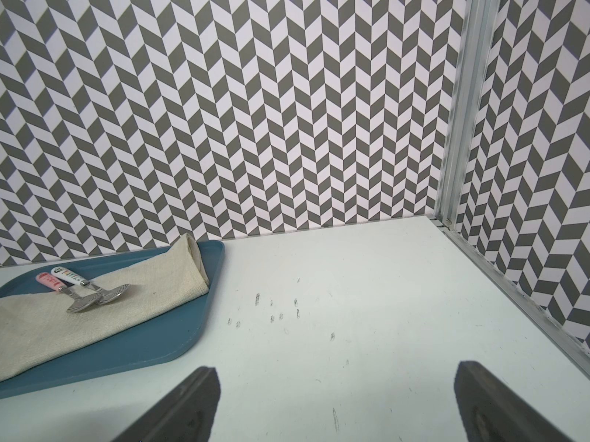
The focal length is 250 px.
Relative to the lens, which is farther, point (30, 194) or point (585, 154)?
point (30, 194)

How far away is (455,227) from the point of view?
0.48m

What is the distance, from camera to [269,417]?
0.20 metres

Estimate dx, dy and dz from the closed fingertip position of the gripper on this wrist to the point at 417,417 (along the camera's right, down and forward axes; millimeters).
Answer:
(89, 94, 92)

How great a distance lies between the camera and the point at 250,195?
0.47 meters

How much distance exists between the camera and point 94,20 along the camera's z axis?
1.208 ft

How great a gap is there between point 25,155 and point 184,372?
0.43 meters

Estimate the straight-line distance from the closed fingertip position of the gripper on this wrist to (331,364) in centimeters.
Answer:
16.4

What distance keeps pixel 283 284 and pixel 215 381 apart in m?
0.24

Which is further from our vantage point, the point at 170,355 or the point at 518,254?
the point at 518,254

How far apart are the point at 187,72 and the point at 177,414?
43.0 centimetres

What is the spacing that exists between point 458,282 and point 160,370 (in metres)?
0.36

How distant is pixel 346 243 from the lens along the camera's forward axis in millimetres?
409

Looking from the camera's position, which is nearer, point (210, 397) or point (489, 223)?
point (210, 397)

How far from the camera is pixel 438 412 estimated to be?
0.19 metres

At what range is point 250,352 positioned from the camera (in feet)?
0.84

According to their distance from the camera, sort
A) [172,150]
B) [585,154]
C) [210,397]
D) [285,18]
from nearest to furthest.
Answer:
[210,397]
[585,154]
[285,18]
[172,150]

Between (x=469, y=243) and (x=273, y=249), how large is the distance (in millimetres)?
373

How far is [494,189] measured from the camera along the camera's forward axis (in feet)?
1.24

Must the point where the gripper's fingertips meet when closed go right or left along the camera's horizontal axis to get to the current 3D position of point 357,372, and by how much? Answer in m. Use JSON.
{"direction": "right", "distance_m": 0.050}

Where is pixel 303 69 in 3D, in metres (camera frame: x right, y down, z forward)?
(0.017, -0.223, 0.398)

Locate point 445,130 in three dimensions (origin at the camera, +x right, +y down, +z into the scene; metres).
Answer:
(0.281, -0.156, 0.441)

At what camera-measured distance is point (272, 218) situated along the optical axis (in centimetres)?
49.2

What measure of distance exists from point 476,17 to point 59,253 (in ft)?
2.62

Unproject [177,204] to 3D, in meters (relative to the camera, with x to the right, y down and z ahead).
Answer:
(-0.211, -0.026, 0.474)

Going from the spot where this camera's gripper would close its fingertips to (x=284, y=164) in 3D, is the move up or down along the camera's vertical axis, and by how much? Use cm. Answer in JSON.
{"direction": "up", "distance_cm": 14.8}

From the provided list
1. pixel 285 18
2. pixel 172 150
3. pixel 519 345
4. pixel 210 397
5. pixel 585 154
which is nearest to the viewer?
pixel 210 397
